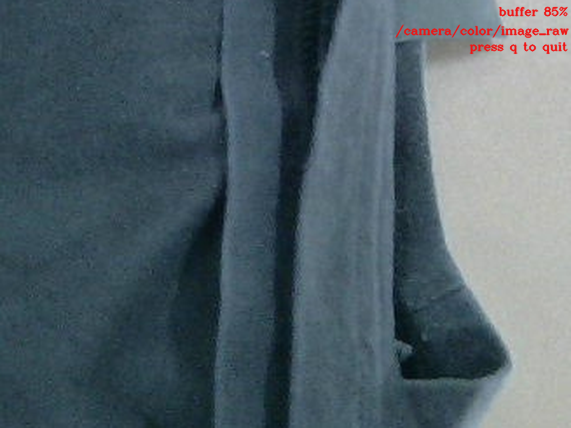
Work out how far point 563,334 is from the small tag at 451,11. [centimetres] around 9.0 centimeters
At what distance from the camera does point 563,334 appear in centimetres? around 21.9 centimeters
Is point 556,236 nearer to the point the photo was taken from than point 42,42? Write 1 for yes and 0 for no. 0
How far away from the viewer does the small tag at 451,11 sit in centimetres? around 20.3 centimeters
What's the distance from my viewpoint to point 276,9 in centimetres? around 18.1 centimeters
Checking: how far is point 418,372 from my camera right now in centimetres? around 18.7 centimeters
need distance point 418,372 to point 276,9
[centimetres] around 8.8 centimeters
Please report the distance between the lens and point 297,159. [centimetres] around 18.0 centimeters
